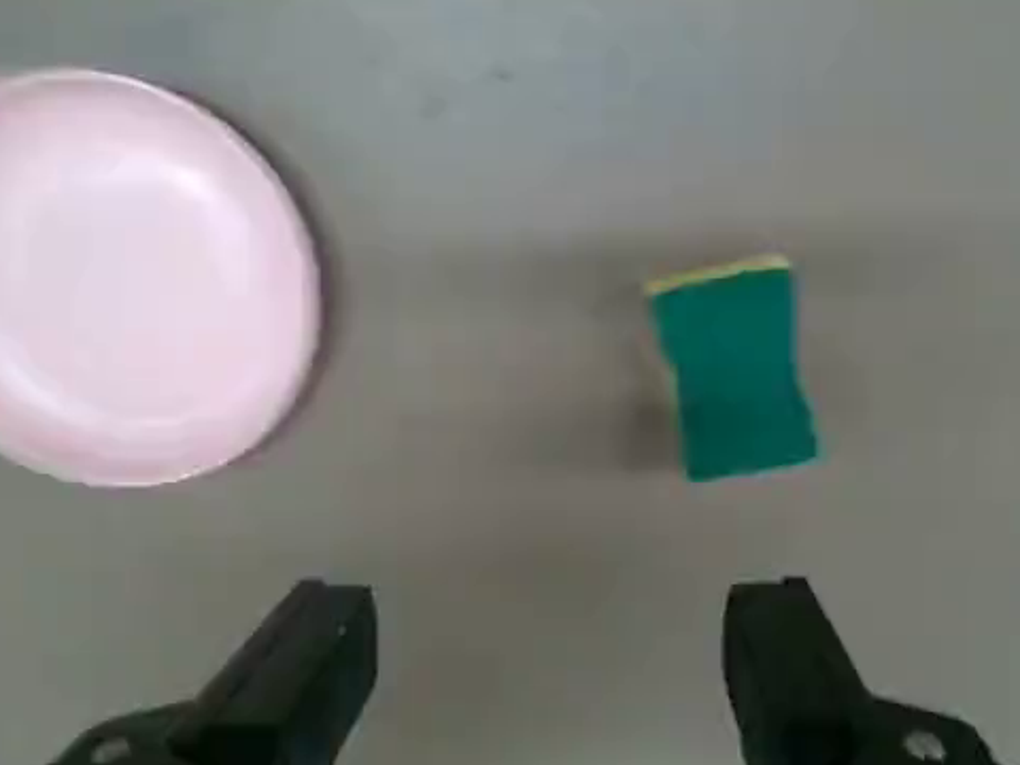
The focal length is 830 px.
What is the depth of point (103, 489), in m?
0.431
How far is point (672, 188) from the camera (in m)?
0.400
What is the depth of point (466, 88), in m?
0.389
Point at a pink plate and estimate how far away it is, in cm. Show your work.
Location: (122, 275)
Opposite edges: (120, 77), (120, 485)
Span in the image = 485 - 77 = 408 px
Actual span ≈ 19.9 cm
Distance = focal length · actual span / span in the image = 830 · 19.9 / 408 = 40.5 cm
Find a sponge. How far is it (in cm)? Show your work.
Location: (721, 317)
Opposite edges: (716, 268), (759, 469)
Span in the image = √((759 - 716)² + (469 - 268)²) = 206 px
Actual span ≈ 10.2 cm
Distance = focal length · actual span / span in the image = 830 · 10.2 / 206 = 41.1 cm
